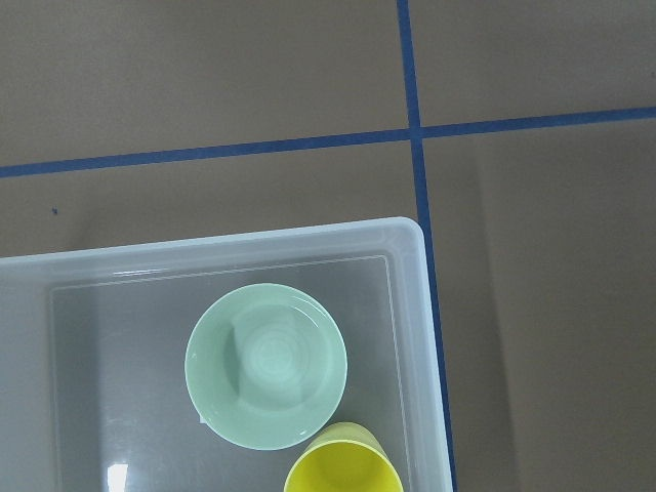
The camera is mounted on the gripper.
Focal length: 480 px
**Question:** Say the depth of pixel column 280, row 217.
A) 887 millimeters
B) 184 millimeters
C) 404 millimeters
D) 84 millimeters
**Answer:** C

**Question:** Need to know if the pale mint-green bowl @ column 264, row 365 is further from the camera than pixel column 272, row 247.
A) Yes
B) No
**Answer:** A

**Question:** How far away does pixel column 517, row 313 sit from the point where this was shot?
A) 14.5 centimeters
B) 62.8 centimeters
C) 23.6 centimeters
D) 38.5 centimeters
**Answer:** D

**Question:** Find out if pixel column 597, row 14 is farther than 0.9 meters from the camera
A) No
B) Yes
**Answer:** A

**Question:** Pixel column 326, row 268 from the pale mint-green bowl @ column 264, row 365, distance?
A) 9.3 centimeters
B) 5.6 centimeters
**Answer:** A

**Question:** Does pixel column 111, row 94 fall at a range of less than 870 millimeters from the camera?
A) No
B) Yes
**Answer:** B

